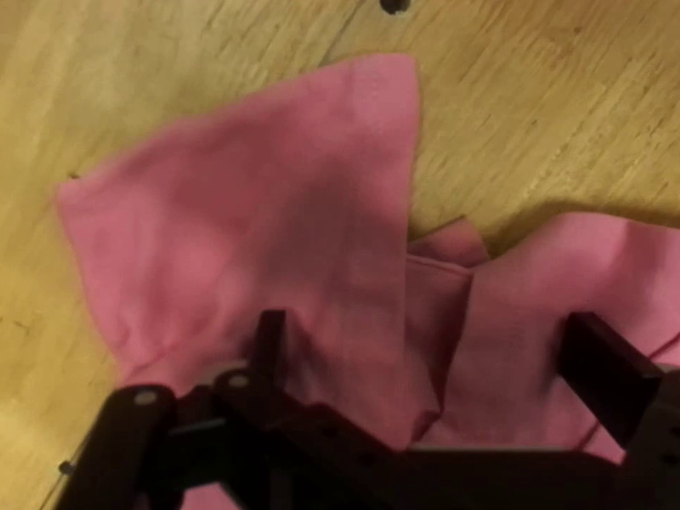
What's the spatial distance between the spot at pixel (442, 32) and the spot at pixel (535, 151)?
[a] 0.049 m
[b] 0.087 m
[a] 0.049 m
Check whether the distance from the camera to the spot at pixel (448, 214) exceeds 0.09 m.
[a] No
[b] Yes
[b] Yes
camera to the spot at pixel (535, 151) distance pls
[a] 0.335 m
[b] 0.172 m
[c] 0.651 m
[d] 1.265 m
[b] 0.172 m
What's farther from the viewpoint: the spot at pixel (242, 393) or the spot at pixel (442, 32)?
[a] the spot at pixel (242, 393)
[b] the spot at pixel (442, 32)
[b] the spot at pixel (442, 32)
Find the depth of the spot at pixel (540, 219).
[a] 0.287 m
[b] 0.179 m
[b] 0.179 m
